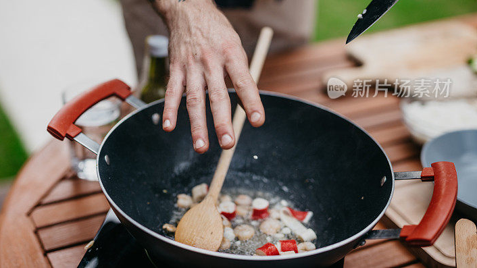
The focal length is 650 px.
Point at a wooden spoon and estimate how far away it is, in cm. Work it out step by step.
Position in the image: (207, 211)
Edge pixels: (193, 246), (270, 29)
Size in pixels = √((270 - 193)² + (246 - 29)²) = 230 px
Physical size ≈ 25.3 cm
Distance from the camera = focal length · physical size / size in pixels = 650 · 25.3 / 230 = 71.5 cm
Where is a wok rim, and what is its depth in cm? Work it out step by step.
Position in the image: (244, 256)
Edge pixels: (102, 190), (392, 198)
Size in pixels = √((392 - 102)² + (198 - 190)²) = 290 px
Physical size ≈ 26.3 cm
Distance from the camera = focal length · physical size / size in pixels = 650 · 26.3 / 290 = 58.9 cm
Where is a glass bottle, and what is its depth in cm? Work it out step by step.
Position in the image: (155, 69)
Edge pixels: (152, 101), (159, 36)
Size in pixels = √((159 - 152)² + (101 - 36)²) = 65 px
Physical size ≈ 8.9 cm
Distance from the camera = focal length · physical size / size in pixels = 650 · 8.9 / 65 = 89.0 cm
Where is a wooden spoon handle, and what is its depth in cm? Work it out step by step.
Position in the image: (241, 113)
Edge pixels: (214, 201), (268, 27)
Size in pixels = √((268 - 214)² + (201 - 27)²) = 182 px
Physical size ≈ 22.0 cm
Distance from the camera = focal length · physical size / size in pixels = 650 · 22.0 / 182 = 78.6 cm
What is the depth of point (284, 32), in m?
1.185
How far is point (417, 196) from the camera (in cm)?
80.0
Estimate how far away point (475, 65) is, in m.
1.021
